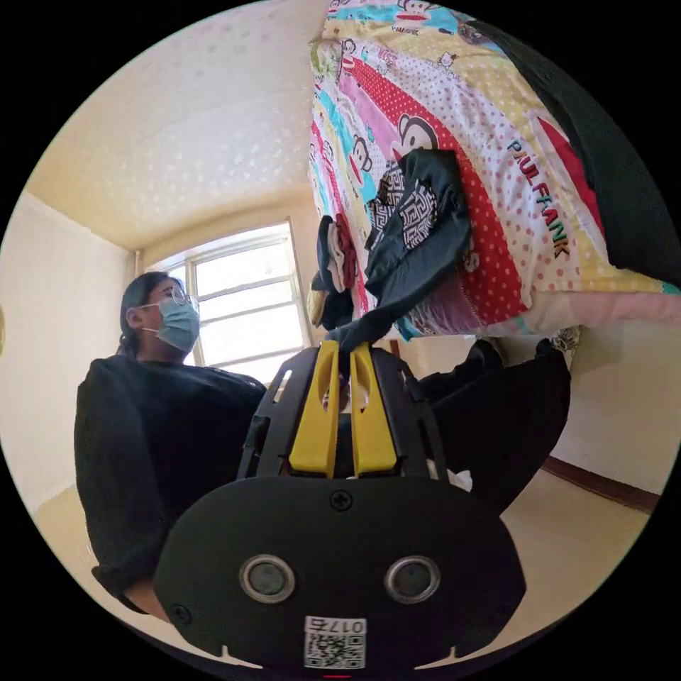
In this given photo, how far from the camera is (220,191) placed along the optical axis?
4.525 feet

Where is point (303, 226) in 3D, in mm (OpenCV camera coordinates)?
(-344, -1238, 1829)

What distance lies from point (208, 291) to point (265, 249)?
820 mm

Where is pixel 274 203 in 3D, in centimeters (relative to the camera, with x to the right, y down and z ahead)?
(-67.1, -154.9, 178.4)

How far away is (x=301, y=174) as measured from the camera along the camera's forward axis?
1481 millimetres

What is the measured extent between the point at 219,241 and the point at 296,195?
0.98m

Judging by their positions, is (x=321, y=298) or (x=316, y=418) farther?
(x=321, y=298)

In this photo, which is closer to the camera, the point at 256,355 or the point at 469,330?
the point at 469,330

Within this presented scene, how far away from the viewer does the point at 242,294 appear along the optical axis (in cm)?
201.6

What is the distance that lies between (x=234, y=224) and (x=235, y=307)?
0.94 metres

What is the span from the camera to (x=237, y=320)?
2.04 metres

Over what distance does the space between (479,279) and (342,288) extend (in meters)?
0.92

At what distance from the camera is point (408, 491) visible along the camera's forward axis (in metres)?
0.04

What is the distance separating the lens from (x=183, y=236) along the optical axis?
5.662 ft

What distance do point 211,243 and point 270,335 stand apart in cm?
128.5

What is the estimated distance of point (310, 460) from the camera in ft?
0.20

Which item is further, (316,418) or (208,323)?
(208,323)

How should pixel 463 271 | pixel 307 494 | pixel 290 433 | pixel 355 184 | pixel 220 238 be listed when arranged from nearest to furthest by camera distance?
pixel 307 494 → pixel 290 433 → pixel 463 271 → pixel 355 184 → pixel 220 238

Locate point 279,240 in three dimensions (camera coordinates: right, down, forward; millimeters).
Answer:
(-635, -1182, 1999)

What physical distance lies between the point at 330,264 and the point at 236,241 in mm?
1607

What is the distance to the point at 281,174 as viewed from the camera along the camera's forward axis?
1421 mm

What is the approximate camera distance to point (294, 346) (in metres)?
2.11

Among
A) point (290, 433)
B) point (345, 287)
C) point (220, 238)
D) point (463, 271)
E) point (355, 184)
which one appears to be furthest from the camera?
point (220, 238)
